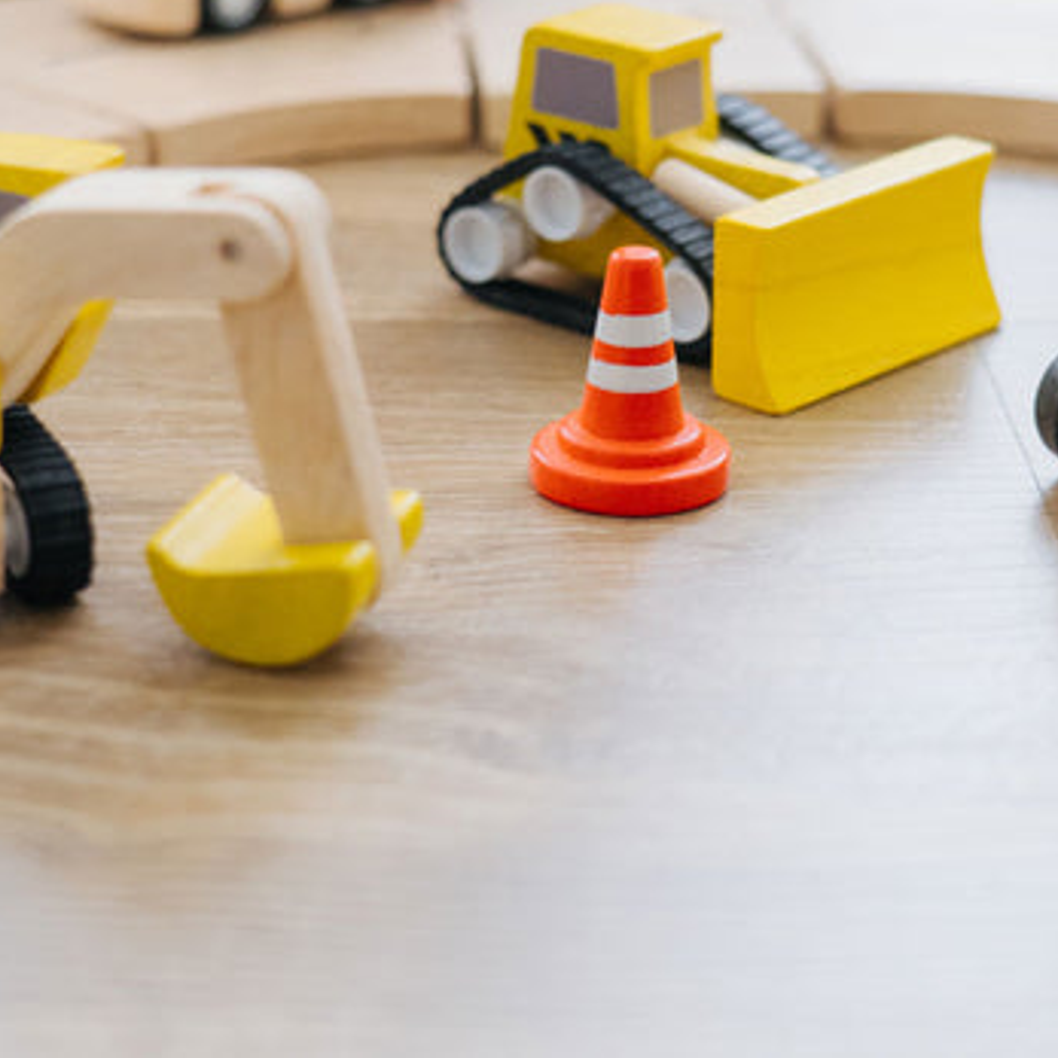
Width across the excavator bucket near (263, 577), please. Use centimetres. 2.0
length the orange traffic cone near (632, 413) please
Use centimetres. 3.5
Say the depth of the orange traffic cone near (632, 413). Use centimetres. 50.5
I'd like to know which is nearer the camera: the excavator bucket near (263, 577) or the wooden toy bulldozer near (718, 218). excavator bucket
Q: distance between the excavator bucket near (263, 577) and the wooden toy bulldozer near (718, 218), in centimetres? 11.4
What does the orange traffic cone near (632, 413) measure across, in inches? 1.0
